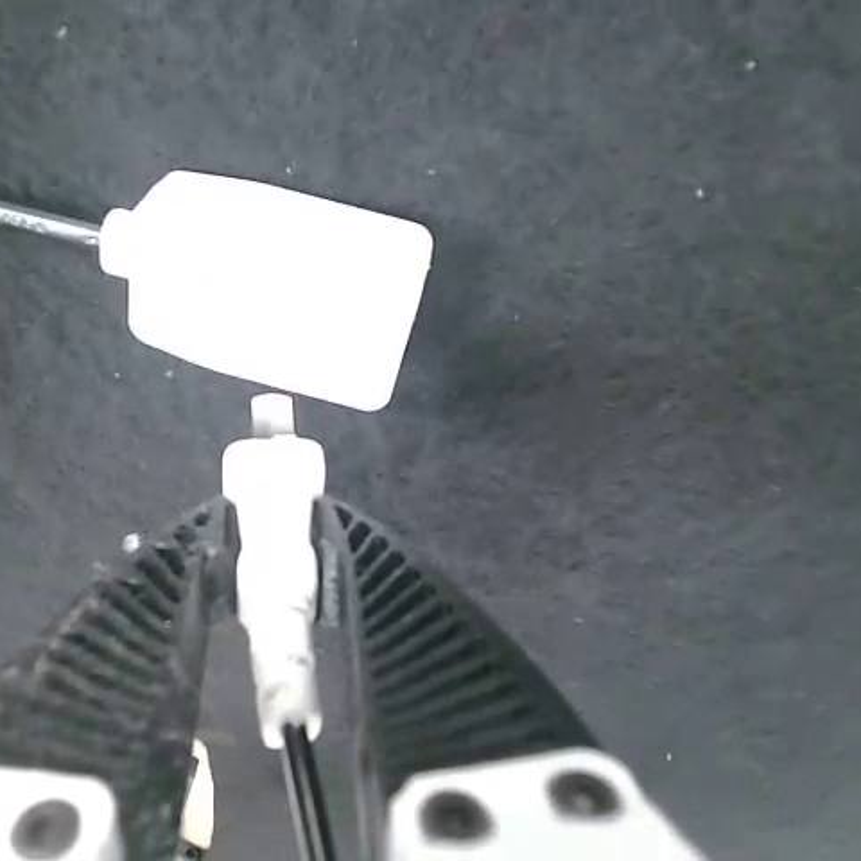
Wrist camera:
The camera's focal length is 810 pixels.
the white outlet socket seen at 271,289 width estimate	3.4 cm
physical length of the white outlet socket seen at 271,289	5.6 cm
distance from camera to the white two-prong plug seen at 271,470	13.2 cm
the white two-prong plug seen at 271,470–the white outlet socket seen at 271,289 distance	3.0 cm
